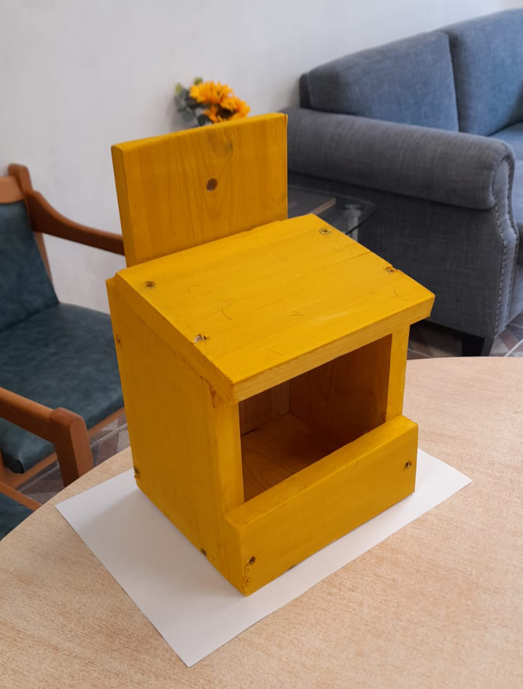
1. camera to the white paper sheet located at [198, 580] distance pls
(in cm) Reply in plain English.
From where the picture was taken, the white paper sheet located at [198, 580] is about 85.5 centimetres away.
2. How much deeper does pixel [77, 432] sit in the image than pixel [126, 474] in cm? Reply in plain English.
With pixel [126, 474] set to zero depth, pixel [77, 432] sits at 20.5 centimetres.
3. The yellow side panel located at [178, 434] — depth in cm? Reply in plain English.
From the lens, the yellow side panel located at [178, 434] is about 84.3 centimetres away.
